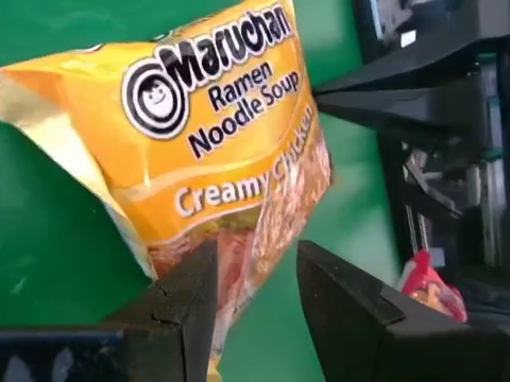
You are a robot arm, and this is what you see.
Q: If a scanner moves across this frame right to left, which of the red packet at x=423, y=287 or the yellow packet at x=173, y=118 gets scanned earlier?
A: The red packet.
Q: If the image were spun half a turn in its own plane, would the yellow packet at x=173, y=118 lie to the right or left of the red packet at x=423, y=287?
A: Right.
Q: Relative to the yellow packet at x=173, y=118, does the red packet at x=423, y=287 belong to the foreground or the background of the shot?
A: The background.
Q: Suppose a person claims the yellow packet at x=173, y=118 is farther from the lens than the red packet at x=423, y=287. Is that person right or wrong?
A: Wrong.
